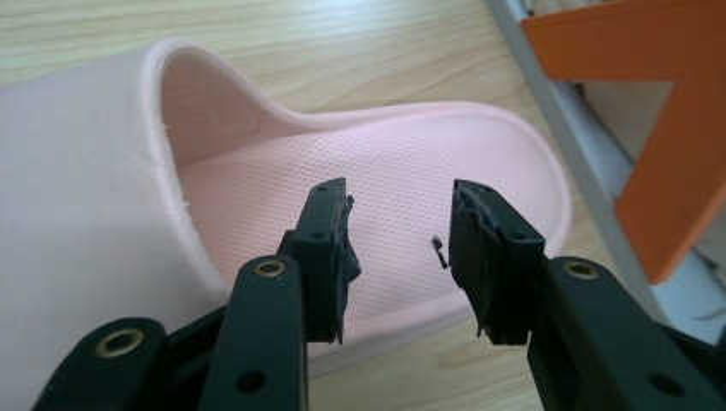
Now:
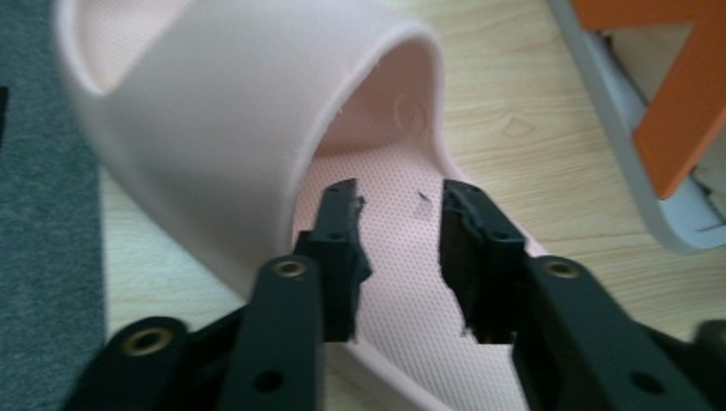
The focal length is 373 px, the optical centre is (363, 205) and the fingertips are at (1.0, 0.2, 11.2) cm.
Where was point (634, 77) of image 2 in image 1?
[614, 132]
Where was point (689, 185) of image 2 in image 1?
[691, 260]
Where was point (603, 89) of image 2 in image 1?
[578, 148]
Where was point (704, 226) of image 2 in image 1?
[707, 313]
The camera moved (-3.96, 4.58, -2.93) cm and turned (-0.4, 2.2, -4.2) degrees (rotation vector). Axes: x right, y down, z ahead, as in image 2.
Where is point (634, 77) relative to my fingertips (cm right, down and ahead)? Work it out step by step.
In image 1: (614, 132)
Lens distortion: small
Without the rotation = (614, 132) rotated by (0.4, -2.2, 4.2) degrees = (599, 149)
Shift in y = 149 - 77 = 72 px
Pixels from centre = 149 - 205 = -56 px
Depth = (focal length × move down - pixels from centre × move ahead) / shift = (373 × 4.58 - (-56) × (-2.93)) / 72 = (1708.34 - 164.08) / 72 = 1544.26 / 72 = 21.4 cm
Right of the camera ≈ 15.7 cm
Down from the camera ≈ -7.5 cm
Offset = (right, down, depth) - fingertips = (15.7, -7.5, 21.4) - (1.0, 0.2, 11.2) = (14.7, -7.7, 10.2) cm
Is that point where the fingertips would close? no
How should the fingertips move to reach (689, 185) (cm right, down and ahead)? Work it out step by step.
In image 1: (691, 260)
Lens distortion: small
Without the rotation = (691, 260) rotated by (0.4, -2.2, 4.2) degrees = (661, 278)
Shift in y = 278 - 185 = 93 px
Pixels from centre = 278 - 205 = 73 px
Depth = (focal length × move down - pixels from centre × move ahead) / shift = (373 × 4.58 - 73 × (-2.93)) / 93 = (1708.34 - (-213.89)) / 93 = 1922.23 / 93 = 20.7 cm
Right of the camera ≈ 18.3 cm
Down from the camera ≈ -1.1 cm
Offset = (right, down, depth) - fingertips = (18.3, -1.1, 20.7) - (1.0, 0.2, 11.2) = (17.3, -1.3, 9.5) cm
Is that point where the fingertips would close? no
